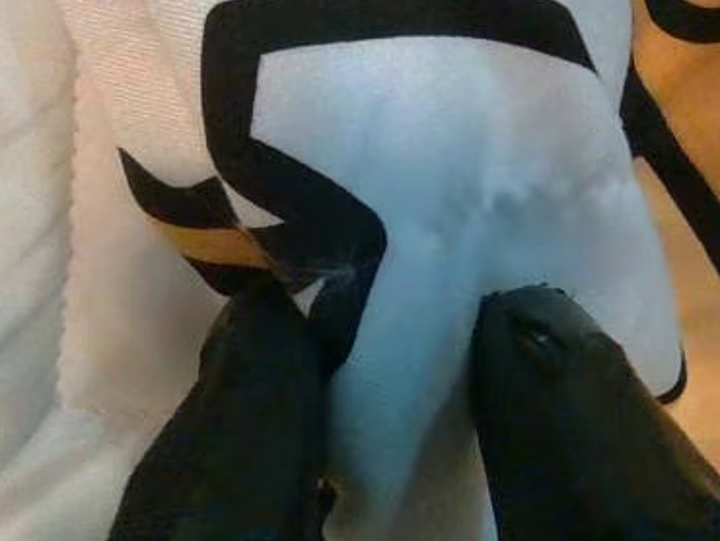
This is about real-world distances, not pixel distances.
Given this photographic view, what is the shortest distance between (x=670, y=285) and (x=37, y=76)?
89mm

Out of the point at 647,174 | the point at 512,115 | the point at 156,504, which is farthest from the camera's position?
the point at 647,174

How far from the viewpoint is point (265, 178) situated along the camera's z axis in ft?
0.250

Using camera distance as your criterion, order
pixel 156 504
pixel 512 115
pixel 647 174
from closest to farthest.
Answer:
pixel 156 504, pixel 512 115, pixel 647 174

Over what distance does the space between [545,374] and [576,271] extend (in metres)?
0.025

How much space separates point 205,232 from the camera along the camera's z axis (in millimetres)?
90

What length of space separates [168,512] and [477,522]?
1.82 inches

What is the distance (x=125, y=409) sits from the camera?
10.6 cm

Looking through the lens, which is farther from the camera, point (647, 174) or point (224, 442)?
point (647, 174)

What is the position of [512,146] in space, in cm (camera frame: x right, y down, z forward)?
(1.6, -1.3, 8.6)

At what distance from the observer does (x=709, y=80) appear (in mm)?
114

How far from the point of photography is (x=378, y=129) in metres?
0.078

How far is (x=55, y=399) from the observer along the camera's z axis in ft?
0.340

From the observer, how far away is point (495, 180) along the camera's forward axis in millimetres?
86

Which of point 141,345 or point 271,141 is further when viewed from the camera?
point 141,345

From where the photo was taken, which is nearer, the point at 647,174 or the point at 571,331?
the point at 571,331

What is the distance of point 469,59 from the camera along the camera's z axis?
0.264 ft

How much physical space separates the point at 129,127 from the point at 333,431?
0.131 ft

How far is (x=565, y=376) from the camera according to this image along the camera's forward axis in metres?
0.075

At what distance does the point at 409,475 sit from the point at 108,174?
51 mm

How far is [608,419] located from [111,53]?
0.199 feet

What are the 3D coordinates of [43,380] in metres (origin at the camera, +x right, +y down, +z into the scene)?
(-0.041, 0.014, 0.101)

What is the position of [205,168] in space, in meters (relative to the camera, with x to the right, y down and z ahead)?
(-0.016, -0.011, 0.082)
